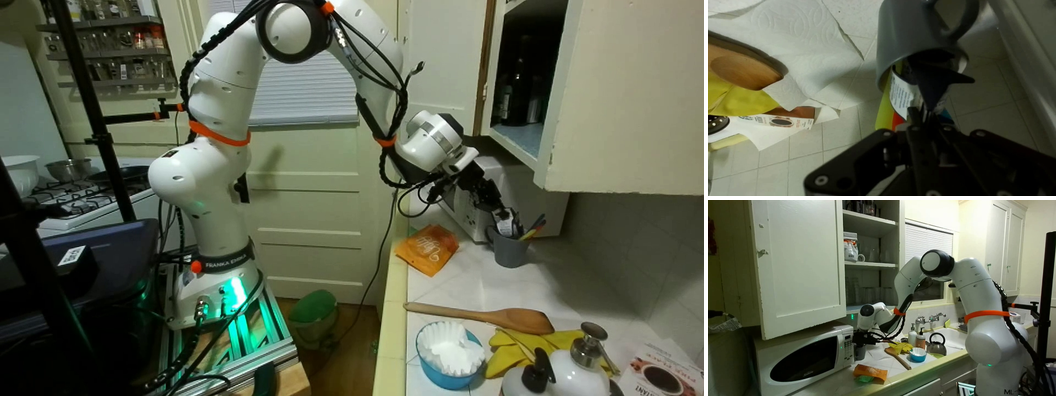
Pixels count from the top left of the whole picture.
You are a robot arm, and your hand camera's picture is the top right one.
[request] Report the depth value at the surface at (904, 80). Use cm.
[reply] About 16.9 centimeters from the camera.
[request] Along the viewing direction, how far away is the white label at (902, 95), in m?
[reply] It's roughly 0.176 meters from the lens.
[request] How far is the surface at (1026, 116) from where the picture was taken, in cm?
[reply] I'd say 36.0 centimeters.
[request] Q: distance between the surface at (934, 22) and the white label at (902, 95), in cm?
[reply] That's roughly 6.9 centimeters.
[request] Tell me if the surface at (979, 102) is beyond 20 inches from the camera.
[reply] No.
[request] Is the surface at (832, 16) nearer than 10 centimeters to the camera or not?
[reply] No.
